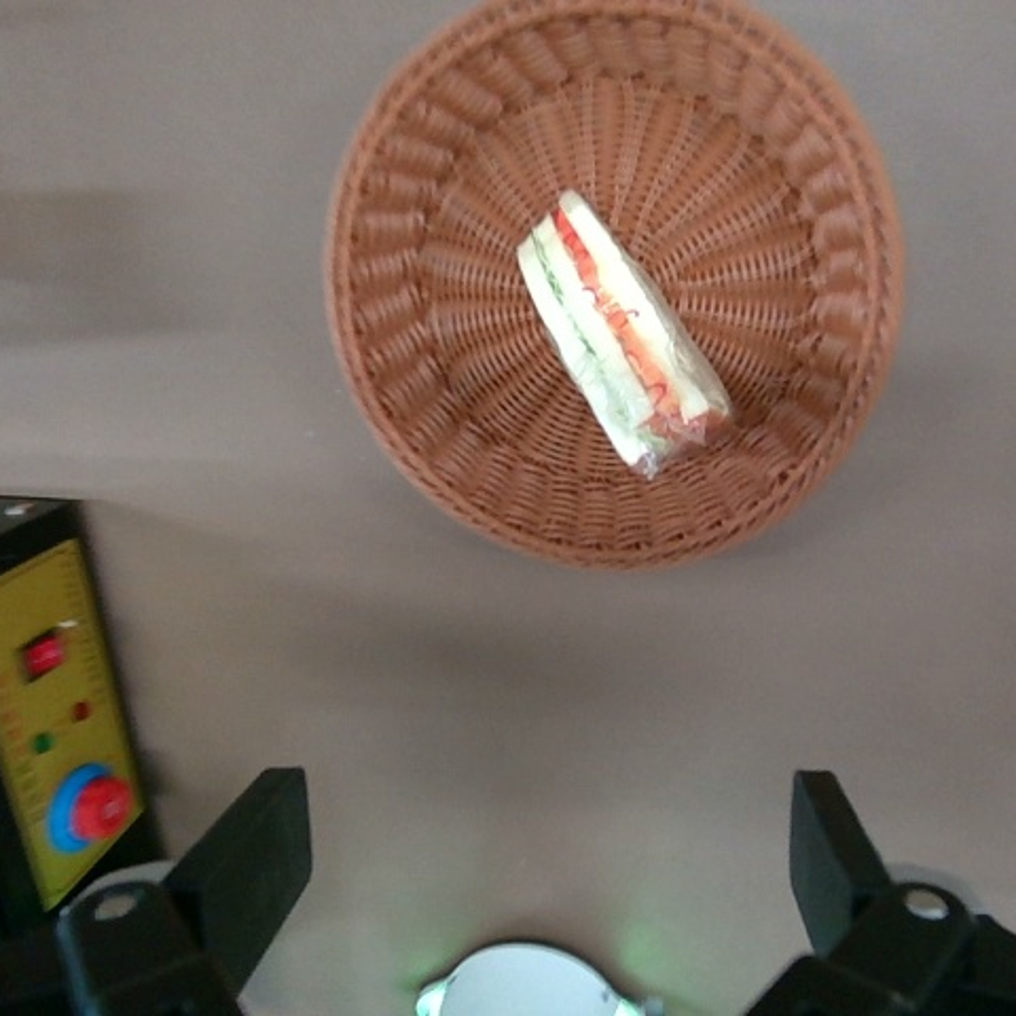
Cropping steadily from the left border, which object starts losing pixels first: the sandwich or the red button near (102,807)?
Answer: the red button
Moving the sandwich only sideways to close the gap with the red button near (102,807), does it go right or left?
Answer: left
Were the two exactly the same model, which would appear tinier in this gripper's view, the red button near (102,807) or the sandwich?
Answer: the red button
